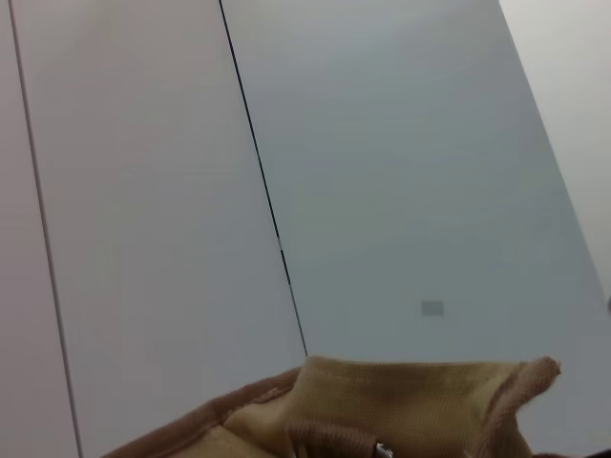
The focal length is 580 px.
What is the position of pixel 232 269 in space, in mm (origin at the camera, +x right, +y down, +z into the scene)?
(-87, 49, 754)

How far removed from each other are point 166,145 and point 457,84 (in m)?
0.38

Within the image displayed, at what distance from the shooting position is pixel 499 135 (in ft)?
2.37

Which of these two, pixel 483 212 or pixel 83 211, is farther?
pixel 483 212

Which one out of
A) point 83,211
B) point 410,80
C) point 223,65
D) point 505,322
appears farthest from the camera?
point 223,65

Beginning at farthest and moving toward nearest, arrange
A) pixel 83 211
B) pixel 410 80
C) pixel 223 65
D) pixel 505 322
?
pixel 223 65, pixel 410 80, pixel 505 322, pixel 83 211

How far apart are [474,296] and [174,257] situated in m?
0.36

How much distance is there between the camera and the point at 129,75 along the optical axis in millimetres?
704

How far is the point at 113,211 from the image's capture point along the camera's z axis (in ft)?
2.01

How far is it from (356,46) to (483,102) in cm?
20.9

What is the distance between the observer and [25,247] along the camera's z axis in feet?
1.68

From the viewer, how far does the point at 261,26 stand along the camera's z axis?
93.2 cm

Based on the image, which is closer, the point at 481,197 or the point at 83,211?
the point at 83,211

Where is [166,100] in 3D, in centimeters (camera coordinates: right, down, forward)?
(-17.1, -16.9, 75.3)

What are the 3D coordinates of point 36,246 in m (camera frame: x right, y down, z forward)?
(-0.234, 0.013, 0.523)

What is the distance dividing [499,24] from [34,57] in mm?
545

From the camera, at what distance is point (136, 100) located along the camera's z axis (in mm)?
701

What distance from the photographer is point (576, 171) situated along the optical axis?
1548mm

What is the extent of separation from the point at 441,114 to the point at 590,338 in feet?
1.06

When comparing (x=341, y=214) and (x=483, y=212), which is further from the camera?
(x=341, y=214)

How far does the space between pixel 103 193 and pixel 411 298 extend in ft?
1.31

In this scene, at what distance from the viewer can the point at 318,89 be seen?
34.08 inches

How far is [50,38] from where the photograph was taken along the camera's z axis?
0.62 m
